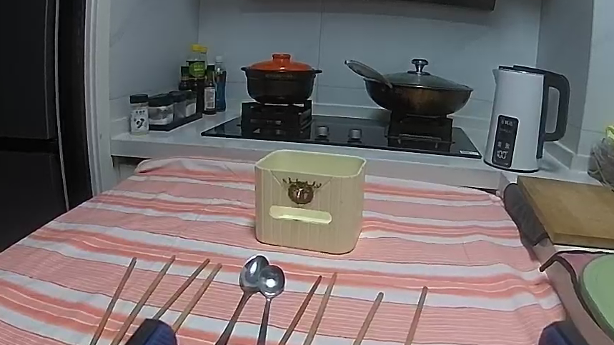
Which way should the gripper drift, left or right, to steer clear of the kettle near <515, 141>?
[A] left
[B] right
A

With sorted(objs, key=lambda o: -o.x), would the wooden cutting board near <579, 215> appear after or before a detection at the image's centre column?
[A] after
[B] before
B

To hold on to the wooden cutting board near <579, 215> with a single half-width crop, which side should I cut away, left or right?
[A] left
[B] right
A

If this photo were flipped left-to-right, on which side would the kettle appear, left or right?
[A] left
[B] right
A

